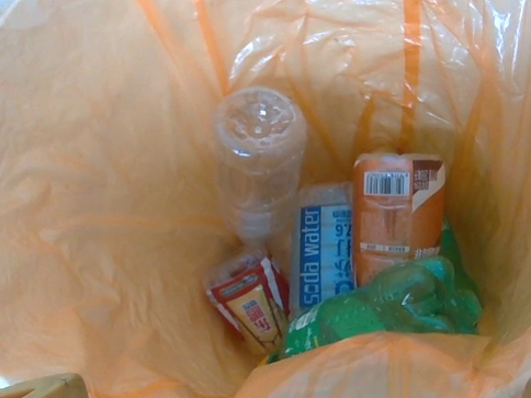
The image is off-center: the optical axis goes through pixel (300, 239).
**Question:** where is the bottle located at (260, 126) relative to the camera? answer as x, y, z in m, using x right, y down, z forward.
**Answer:** (-0.025, -0.071, 0.271)

